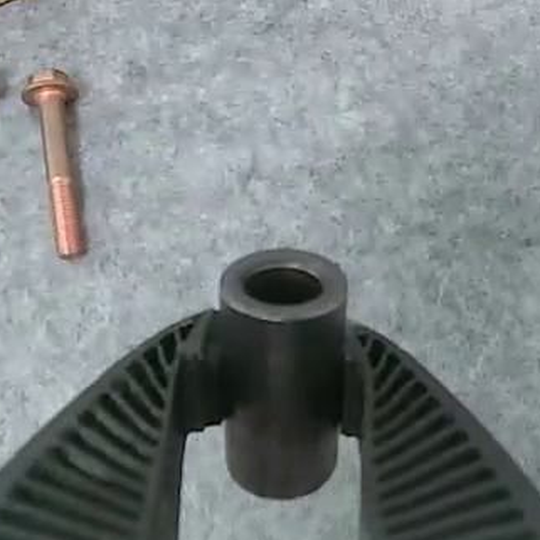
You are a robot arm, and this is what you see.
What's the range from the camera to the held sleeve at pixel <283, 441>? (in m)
0.125 meters
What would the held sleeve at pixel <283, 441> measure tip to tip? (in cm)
4.3 centimeters
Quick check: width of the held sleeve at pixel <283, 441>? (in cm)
2.0 centimeters
